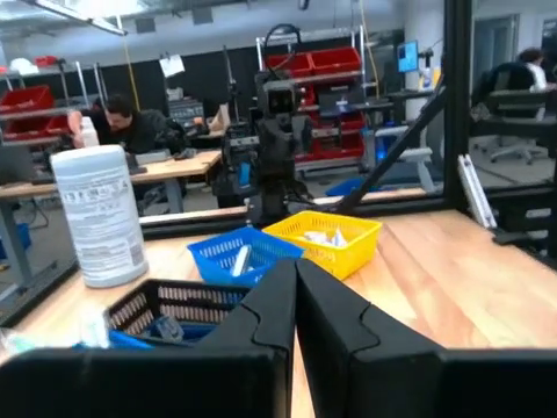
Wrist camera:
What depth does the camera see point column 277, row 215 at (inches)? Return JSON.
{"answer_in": 30.0}

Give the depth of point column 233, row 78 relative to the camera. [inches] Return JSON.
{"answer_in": 174.8}

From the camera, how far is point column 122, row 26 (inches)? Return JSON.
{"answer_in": 167.7}

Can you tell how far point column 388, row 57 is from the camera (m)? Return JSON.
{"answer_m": 4.272}

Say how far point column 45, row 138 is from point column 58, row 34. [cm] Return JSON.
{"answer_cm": 127.0}

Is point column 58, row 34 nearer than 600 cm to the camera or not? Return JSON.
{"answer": true}

